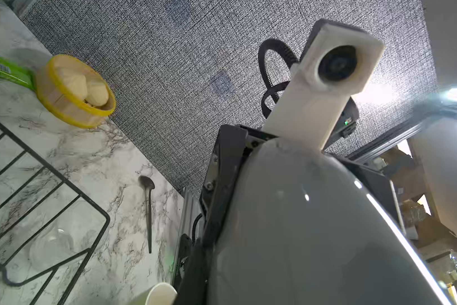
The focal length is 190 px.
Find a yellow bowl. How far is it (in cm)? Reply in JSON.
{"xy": [76, 112], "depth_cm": 41.1}
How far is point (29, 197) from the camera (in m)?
0.286
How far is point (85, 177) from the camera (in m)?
0.387
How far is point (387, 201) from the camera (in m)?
0.112
